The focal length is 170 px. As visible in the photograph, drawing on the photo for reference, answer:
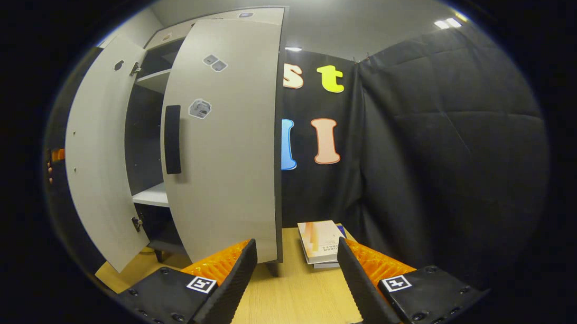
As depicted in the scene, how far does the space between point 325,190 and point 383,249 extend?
60.4cm

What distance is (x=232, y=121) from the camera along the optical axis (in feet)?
1.11

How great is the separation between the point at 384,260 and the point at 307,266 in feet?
1.95

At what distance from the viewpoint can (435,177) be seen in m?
0.56

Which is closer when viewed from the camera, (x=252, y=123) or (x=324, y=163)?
(x=252, y=123)

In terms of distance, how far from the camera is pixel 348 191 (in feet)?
3.42

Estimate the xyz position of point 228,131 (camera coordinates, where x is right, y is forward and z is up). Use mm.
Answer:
(-128, 339, 76)

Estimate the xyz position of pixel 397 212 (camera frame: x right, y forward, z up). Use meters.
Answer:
(0.613, 0.761, -0.316)

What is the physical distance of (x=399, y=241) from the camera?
70.9cm

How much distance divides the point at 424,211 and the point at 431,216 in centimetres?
5.0

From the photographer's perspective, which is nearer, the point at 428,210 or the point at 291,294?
the point at 291,294

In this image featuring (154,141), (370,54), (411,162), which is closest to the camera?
(154,141)

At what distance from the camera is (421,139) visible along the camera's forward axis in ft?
2.04

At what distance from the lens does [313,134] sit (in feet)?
3.13

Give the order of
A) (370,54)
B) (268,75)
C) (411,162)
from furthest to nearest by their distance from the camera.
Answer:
(370,54) > (411,162) > (268,75)

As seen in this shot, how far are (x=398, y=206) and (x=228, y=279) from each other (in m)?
0.97

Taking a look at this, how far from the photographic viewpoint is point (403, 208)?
0.73 meters

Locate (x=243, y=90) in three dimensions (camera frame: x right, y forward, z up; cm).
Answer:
(-10.1, 33.5, 18.2)

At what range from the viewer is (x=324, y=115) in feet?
3.29

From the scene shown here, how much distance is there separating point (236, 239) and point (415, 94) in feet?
3.39

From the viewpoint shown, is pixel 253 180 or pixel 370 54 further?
pixel 370 54

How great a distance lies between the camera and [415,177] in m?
0.68

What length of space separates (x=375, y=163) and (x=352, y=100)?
53.8 cm
